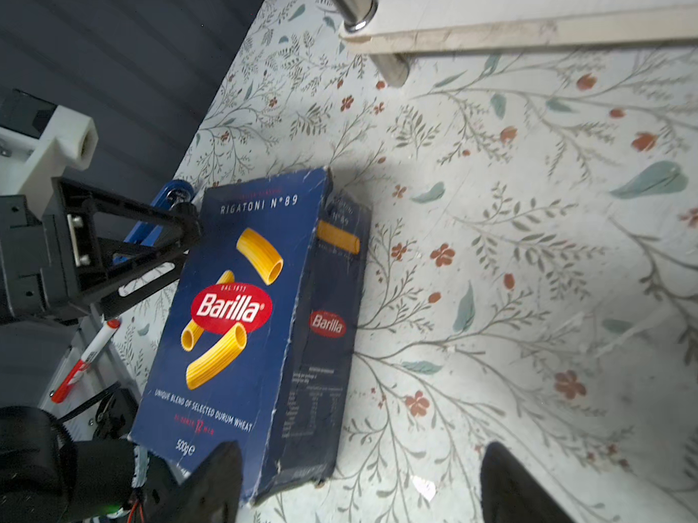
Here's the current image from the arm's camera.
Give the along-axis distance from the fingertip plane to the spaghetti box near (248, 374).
Close to 10.0 cm.
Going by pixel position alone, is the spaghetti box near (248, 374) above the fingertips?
Yes.
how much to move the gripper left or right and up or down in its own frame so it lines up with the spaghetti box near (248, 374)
It's 6.7 cm left and 6.3 cm down.
